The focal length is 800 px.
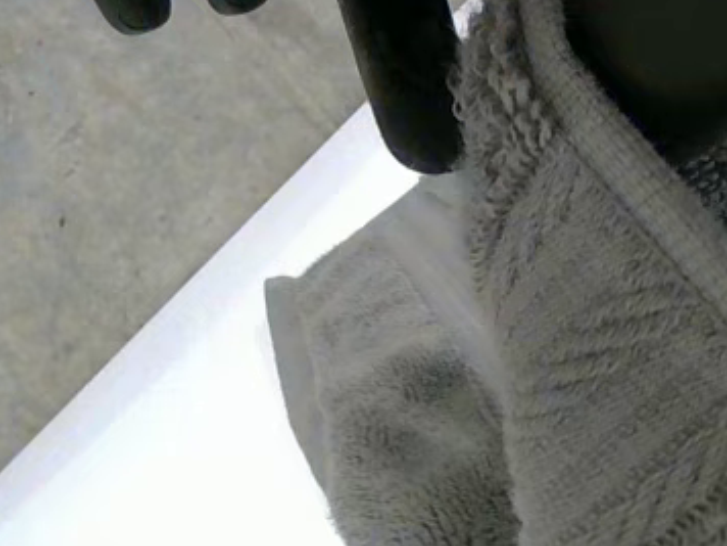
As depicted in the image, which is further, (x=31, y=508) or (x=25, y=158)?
(x=25, y=158)

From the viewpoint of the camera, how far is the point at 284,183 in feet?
2.311

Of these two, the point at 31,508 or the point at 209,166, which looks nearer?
the point at 31,508

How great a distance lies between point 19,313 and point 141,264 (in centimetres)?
9.3

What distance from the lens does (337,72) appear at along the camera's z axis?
714mm

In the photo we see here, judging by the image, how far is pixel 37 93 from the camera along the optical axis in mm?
628

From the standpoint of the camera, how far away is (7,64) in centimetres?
61.8

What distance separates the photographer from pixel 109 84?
2.117 feet

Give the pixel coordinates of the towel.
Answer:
(674, 514)

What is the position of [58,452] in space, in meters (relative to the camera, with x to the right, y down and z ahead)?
(-0.199, 0.118, 0.567)

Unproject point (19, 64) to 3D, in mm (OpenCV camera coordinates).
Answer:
(-252, -155, 621)

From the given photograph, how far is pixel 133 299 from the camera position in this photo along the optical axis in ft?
2.194

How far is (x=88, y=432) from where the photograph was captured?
552mm

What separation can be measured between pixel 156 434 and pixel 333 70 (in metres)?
0.381

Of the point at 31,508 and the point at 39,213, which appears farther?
the point at 39,213

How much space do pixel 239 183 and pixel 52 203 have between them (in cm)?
14.3

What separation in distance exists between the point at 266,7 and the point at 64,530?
17.21 inches

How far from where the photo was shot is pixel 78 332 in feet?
2.153
